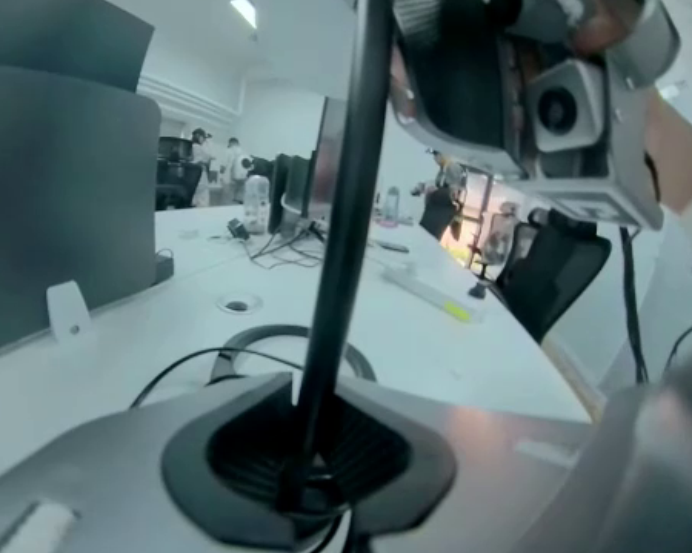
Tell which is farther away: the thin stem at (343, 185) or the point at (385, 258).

The point at (385, 258)

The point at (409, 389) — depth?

236 millimetres

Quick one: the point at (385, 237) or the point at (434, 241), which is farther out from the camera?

The point at (434, 241)

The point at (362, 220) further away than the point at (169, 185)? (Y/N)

N

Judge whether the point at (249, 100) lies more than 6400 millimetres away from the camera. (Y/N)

N

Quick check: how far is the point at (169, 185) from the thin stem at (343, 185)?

2103 millimetres

